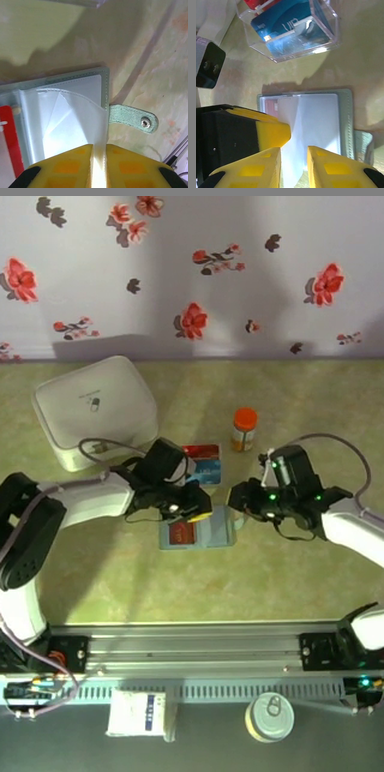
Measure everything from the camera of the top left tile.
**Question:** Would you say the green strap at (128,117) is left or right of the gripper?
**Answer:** right

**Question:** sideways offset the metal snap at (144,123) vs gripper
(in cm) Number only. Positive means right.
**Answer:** 4.4

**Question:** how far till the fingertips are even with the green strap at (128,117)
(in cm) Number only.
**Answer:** 5.7

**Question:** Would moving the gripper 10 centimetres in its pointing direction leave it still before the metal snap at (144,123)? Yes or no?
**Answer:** No.

